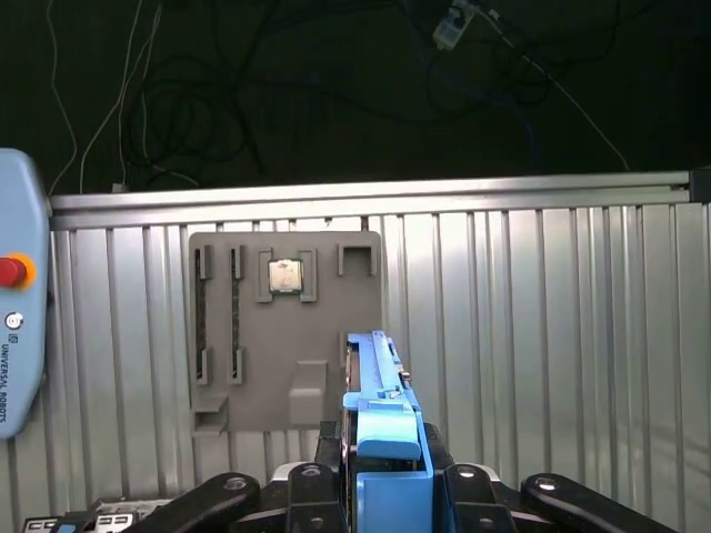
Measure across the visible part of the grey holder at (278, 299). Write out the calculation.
Physical size ≈ 21.6 cm
Opposite edges: (285, 233), (285, 429)
Apparent size = 429 - 233 = 196 px
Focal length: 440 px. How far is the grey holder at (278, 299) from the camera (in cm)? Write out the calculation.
Depth = focal length * physical size / apparent size = 440 * 21.6 / 196 = 48.5 cm
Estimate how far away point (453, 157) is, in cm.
132.7
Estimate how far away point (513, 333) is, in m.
0.502
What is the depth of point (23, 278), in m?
0.435
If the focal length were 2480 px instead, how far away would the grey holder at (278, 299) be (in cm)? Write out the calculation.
Depth = focal length * physical size / apparent size = 2480 * 21.6 / 196 = 273.3 cm
